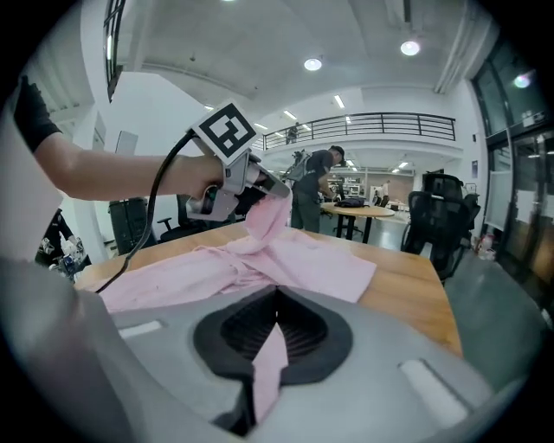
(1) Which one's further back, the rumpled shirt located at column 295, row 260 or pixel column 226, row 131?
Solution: The rumpled shirt located at column 295, row 260 is deeper.
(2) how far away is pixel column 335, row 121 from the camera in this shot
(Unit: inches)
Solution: Close to 161.7in.
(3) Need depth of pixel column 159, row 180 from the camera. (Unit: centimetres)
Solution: The camera is 13.6cm from pixel column 159, row 180.
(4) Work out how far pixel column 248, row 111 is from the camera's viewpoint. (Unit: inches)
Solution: The depth is 236.2in.
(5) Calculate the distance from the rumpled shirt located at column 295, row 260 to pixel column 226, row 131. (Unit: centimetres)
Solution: 38.4cm
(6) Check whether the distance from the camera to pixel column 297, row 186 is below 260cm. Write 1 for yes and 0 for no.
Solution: 1
